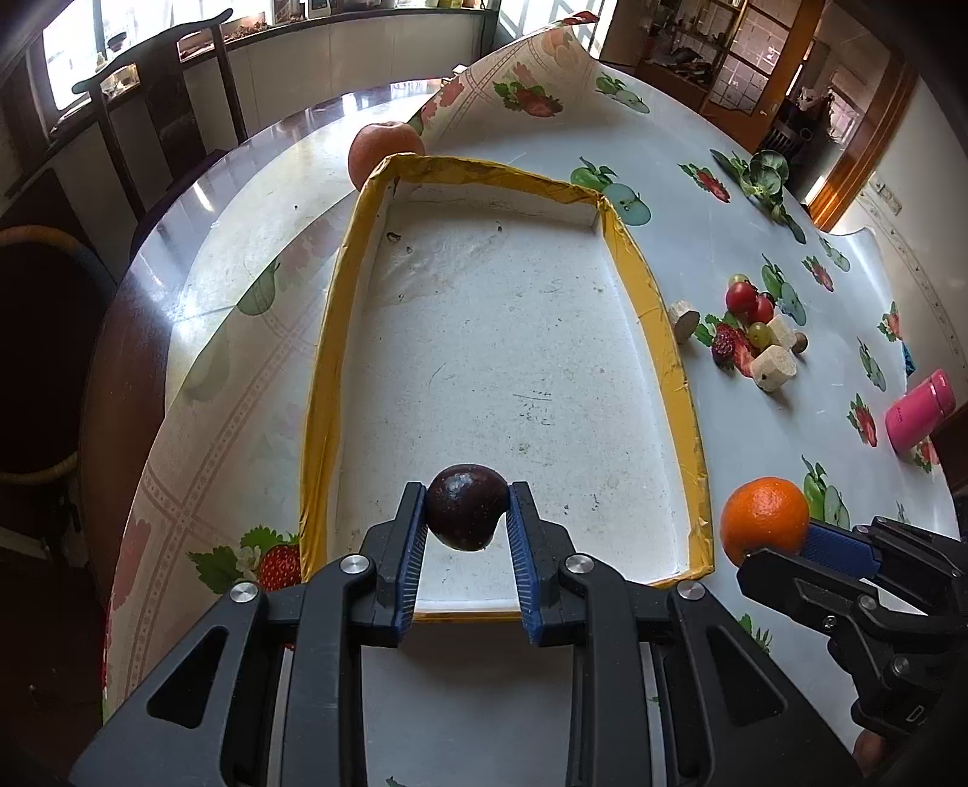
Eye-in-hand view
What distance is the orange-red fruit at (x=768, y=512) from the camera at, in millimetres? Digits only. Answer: 88
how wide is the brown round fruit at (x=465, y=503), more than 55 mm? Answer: No
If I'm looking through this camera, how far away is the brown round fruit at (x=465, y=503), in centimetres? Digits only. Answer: 11
